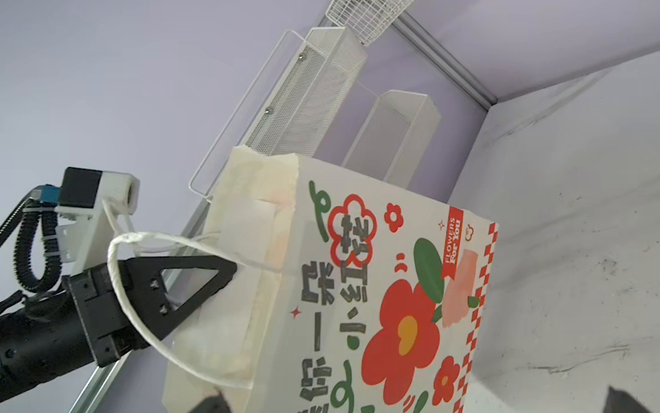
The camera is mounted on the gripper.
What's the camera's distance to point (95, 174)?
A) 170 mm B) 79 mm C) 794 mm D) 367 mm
D
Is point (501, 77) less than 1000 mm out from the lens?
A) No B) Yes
B
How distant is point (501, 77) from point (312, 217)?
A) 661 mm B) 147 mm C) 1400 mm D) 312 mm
A
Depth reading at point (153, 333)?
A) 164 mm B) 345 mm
B
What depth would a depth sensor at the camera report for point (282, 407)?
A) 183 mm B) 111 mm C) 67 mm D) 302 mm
D
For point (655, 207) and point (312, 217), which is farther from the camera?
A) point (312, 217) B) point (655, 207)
B
